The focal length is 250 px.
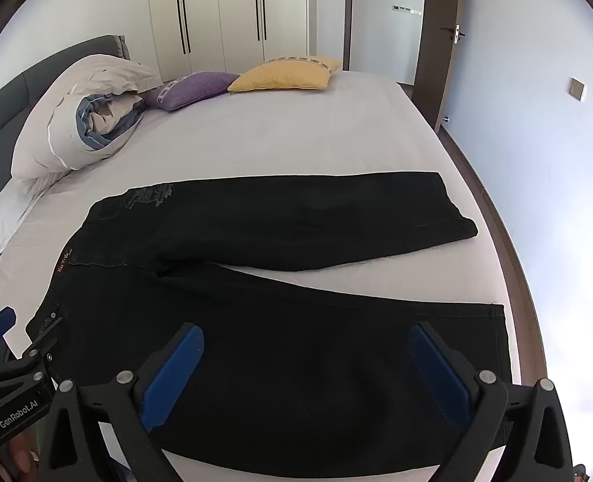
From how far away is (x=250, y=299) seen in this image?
0.289 metres

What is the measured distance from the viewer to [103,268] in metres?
0.332

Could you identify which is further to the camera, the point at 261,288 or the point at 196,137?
the point at 196,137

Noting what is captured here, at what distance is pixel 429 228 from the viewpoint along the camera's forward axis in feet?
1.114

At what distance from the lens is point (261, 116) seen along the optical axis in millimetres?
674

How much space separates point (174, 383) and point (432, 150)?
0.668 meters

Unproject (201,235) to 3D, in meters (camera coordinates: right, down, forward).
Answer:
(-0.143, -0.009, 0.356)

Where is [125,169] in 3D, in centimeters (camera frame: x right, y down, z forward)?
(-49.0, -20.9, 56.9)

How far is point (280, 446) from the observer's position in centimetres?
17.9

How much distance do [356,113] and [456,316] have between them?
2.071 feet

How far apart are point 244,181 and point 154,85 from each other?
3.622ft

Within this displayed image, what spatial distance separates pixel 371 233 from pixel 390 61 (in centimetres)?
315.0

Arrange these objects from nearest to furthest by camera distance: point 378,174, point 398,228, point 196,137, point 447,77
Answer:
point 398,228 < point 378,174 < point 196,137 < point 447,77

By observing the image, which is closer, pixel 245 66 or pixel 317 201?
pixel 317 201

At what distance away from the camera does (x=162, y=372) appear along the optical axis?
0.244 feet

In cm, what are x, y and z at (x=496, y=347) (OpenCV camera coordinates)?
(25.0, 13.1, 21.3)

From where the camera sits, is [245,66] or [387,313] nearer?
[387,313]

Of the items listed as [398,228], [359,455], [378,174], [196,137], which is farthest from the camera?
[196,137]

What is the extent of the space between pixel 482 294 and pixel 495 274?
57 mm

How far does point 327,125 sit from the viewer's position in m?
0.607

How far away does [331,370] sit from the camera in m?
0.230

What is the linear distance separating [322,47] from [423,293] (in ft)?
8.862

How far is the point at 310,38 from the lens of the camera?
1617mm
